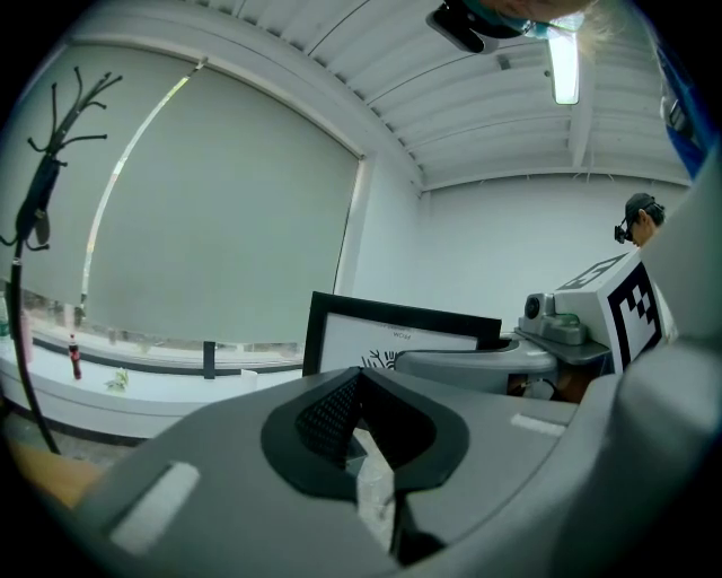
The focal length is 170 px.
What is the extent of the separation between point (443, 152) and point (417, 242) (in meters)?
1.244

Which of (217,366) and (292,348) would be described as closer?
(217,366)

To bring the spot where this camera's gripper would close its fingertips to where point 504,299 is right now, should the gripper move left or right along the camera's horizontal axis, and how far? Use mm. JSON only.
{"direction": "right", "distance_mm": 1577}

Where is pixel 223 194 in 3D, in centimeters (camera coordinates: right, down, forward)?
(-90.2, -60.0, 85.8)

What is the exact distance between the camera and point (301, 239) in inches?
51.96

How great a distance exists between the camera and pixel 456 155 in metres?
1.679

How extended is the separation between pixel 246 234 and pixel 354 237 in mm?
915

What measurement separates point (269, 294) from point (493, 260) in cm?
229.4

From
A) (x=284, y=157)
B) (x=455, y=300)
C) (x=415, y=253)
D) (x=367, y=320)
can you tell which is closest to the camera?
(x=367, y=320)

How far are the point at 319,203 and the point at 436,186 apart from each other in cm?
174.4

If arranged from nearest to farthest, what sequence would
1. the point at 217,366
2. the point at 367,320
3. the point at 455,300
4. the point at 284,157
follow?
the point at 367,320, the point at 217,366, the point at 284,157, the point at 455,300

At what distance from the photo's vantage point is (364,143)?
1544mm

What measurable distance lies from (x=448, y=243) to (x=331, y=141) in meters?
1.815

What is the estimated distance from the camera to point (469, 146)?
147.7 cm

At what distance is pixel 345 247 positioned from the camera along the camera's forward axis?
1.607 meters

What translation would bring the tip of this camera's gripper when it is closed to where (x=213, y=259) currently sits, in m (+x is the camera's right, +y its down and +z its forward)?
(-0.939, -0.223, 0.761)

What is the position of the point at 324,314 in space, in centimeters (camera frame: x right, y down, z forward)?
(-3.3, 2.5, 14.8)

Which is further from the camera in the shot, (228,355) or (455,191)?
(455,191)

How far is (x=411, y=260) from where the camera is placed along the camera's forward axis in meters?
2.167

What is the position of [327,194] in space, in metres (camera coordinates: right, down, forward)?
(-0.311, -0.847, 1.453)

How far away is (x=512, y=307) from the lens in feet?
4.877

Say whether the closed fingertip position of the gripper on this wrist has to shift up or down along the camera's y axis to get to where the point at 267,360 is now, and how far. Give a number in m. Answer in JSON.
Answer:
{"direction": "down", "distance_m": 0.619}

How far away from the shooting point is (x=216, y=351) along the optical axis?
1.063 m

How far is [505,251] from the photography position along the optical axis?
5.198 feet

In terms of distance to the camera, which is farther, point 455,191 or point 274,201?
point 455,191

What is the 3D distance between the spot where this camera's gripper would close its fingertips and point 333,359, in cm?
4.5

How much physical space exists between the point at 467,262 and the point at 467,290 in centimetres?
34.7
